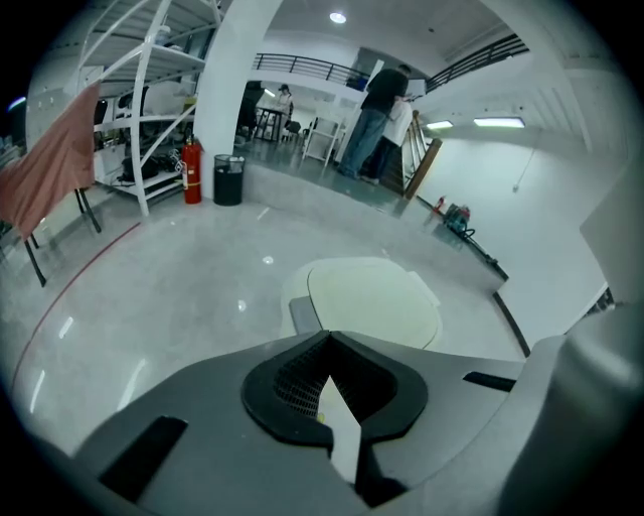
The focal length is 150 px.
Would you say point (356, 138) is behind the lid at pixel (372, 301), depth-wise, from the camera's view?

Yes

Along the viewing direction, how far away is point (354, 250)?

1.067 meters

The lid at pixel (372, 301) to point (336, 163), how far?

2.766 meters

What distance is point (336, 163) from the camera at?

2.402 meters

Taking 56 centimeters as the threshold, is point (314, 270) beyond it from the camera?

No

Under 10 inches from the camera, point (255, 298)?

No

